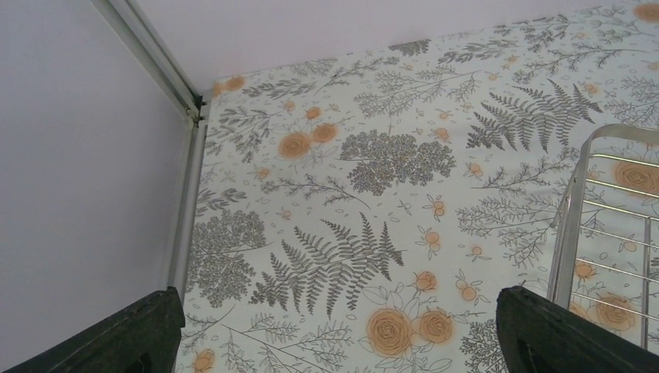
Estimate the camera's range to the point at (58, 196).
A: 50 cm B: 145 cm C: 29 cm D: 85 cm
C

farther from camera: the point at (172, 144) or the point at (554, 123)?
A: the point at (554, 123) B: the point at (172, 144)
B

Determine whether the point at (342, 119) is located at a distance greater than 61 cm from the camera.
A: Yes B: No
B

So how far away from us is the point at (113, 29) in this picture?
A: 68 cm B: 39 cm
B

